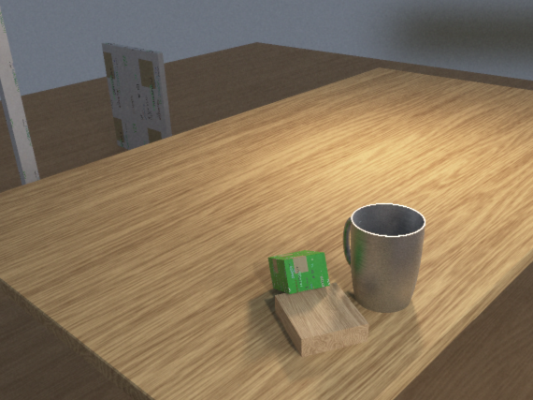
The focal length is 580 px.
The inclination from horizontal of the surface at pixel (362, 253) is 89 degrees.
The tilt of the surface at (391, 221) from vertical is 1 degree.
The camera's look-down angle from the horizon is 25 degrees.
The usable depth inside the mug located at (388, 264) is 11.7cm.
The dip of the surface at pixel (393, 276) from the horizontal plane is 87 degrees.
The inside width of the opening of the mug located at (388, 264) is 9.4cm.
